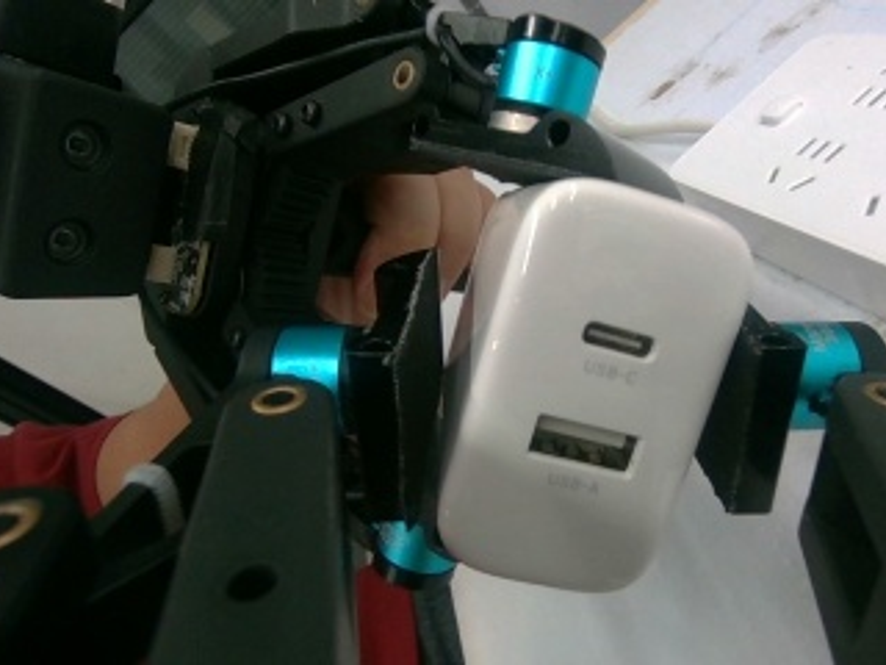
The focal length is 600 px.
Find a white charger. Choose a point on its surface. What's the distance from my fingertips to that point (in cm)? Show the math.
Where the fingertips would meet: pixel (550, 367), depth ≈ 11.2 cm
White charger: pixel (607, 297), depth ≈ 7.2 cm
Ahead = object depth - fingertip depth = 7.2 - 11.2 = -4.0 cm
Right of the fingertips ≈ 0.4 cm
Down from the fingertips ≈ -1.1 cm
Straight-line distance = sqrt(ahead^2 + right^2 + down^2) = sqrt((-4.0)^2 + 0.4^2 + (-1.1)^2) = 4.2 cm
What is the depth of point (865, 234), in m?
0.168
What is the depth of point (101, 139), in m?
0.121
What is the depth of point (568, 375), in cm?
7.3
